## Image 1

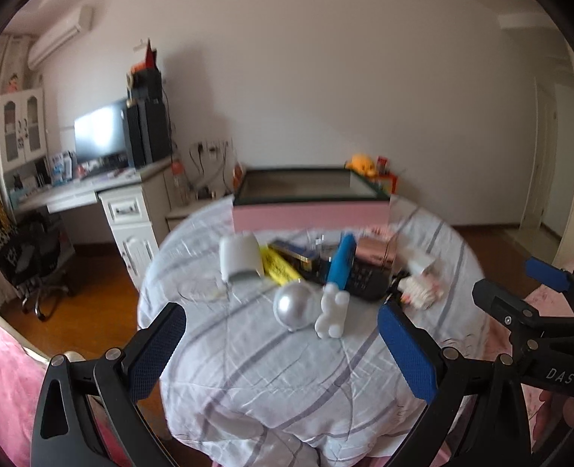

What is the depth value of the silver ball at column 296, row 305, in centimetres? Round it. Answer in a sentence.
The camera is 20 cm from the silver ball at column 296, row 305.
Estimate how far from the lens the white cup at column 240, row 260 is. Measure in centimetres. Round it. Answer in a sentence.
I'd estimate 27 cm.
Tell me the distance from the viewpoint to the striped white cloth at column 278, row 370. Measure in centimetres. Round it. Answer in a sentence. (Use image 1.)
I'd estimate 17 cm.
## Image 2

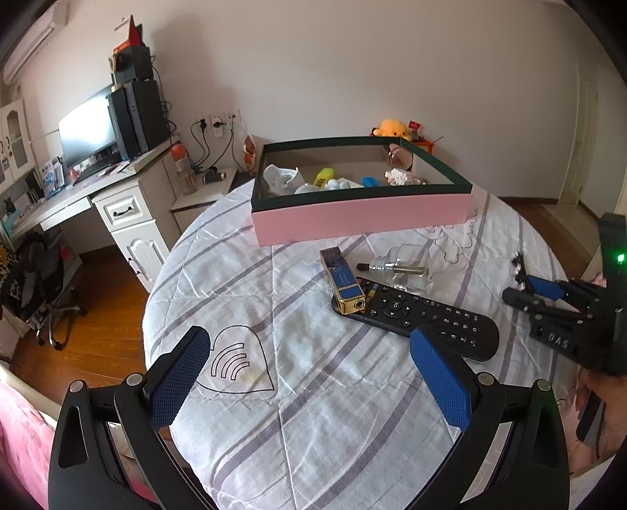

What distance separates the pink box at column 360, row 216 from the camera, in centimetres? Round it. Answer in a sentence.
The depth is 26 cm.
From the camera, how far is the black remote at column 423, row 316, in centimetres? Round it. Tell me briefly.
About 17 cm.
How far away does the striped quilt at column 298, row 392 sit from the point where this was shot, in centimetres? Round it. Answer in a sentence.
It's roughly 15 cm from the lens.
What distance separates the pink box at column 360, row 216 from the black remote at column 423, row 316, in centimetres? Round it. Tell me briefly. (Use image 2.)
Straight line: 13 cm.
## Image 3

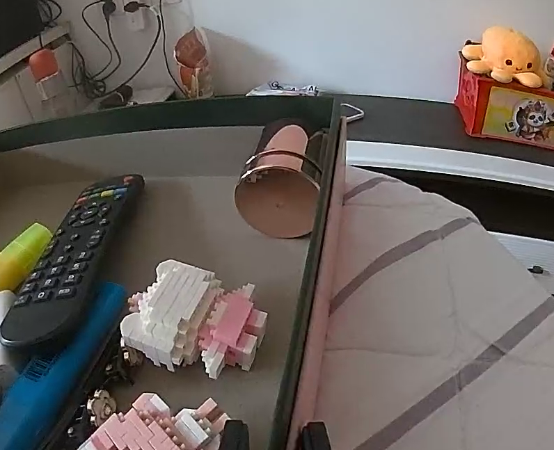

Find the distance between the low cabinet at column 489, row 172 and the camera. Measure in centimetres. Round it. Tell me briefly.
Depth: 83 cm.
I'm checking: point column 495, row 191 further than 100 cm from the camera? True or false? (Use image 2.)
true
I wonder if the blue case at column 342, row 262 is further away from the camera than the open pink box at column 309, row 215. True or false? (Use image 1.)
false
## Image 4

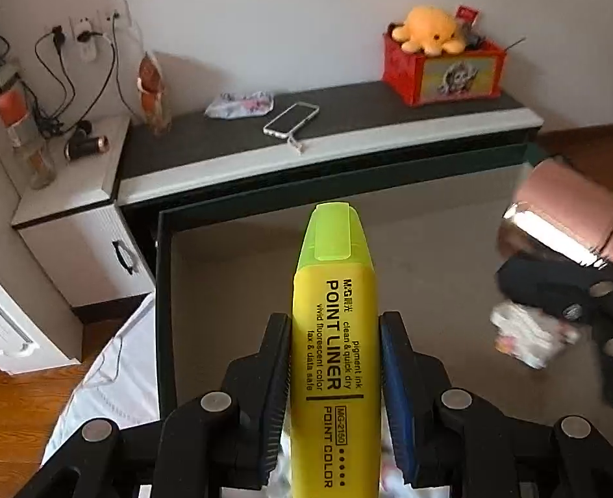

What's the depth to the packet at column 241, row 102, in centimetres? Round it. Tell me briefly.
Roughly 108 cm.
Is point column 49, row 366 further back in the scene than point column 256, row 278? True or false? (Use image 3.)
false
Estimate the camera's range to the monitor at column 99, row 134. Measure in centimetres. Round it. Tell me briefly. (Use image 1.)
Roughly 107 cm from the viewpoint.
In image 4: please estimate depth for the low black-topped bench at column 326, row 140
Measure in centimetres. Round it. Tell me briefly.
Estimated at 95 cm.
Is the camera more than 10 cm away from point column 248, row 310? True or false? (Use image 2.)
true
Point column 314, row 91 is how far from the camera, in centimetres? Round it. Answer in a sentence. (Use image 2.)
It's roughly 108 cm from the lens.
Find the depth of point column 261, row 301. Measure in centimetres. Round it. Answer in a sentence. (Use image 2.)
That's 21 cm.
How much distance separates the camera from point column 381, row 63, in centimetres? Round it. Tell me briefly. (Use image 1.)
Maybe 118 cm.
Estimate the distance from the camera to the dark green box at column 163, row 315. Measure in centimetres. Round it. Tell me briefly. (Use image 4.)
Roughly 20 cm from the viewpoint.
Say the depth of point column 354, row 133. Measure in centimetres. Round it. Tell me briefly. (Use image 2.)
126 cm or so.
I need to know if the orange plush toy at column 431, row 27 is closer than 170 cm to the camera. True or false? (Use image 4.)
true
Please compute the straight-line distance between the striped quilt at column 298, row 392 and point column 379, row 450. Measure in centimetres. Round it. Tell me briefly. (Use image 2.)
7 cm
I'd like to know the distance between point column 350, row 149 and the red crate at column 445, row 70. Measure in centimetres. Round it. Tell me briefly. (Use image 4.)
Best guess: 38 cm.
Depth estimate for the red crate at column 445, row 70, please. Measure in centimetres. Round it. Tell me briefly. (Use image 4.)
Estimated at 98 cm.
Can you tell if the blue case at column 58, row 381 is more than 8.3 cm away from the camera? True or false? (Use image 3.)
true
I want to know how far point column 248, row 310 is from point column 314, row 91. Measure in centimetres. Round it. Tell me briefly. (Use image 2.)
Looks like 128 cm.
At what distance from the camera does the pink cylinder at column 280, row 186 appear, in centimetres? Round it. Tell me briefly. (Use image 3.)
About 21 cm.
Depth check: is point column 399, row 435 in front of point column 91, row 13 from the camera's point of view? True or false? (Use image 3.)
true
